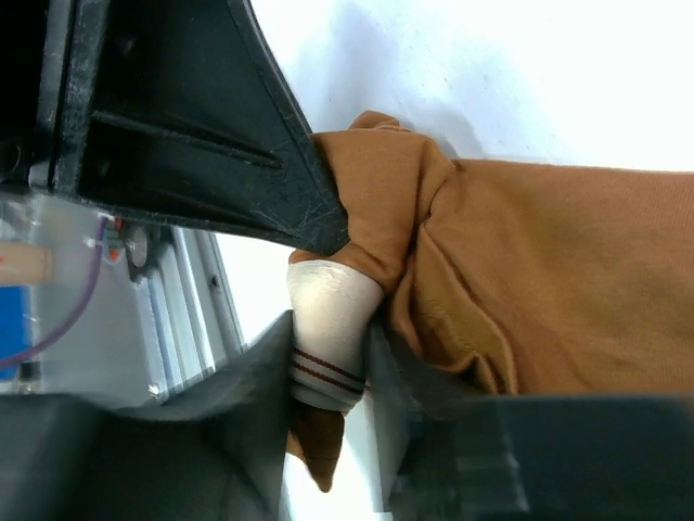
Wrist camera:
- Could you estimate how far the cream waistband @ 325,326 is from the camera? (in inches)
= 4.9
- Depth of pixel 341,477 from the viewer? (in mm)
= 162
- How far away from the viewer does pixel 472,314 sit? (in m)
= 0.117
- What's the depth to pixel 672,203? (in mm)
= 90
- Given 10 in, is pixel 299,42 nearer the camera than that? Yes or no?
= yes
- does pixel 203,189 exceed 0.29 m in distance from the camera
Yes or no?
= no
